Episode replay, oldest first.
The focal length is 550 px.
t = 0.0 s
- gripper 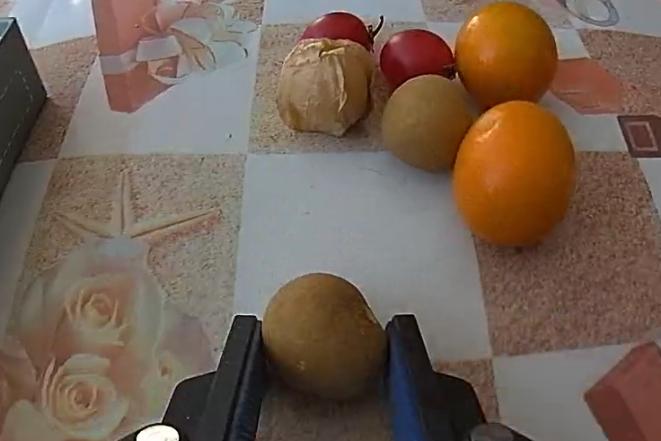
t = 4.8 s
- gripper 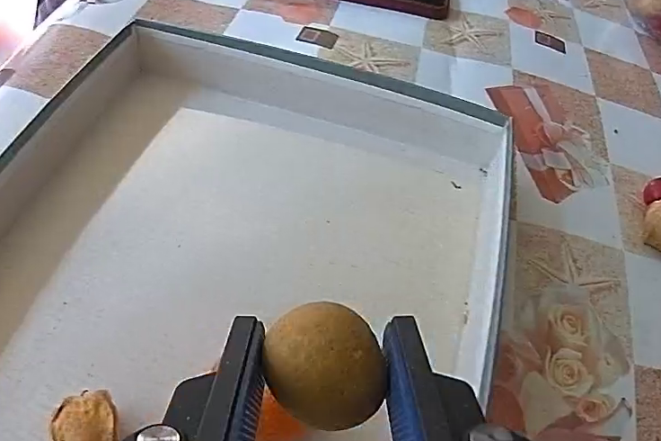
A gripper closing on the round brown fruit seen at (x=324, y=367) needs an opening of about 23mm.
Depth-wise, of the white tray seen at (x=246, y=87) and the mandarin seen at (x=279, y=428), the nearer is the mandarin.
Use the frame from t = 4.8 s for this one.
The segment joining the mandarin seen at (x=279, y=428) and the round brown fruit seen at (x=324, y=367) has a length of 71mm.
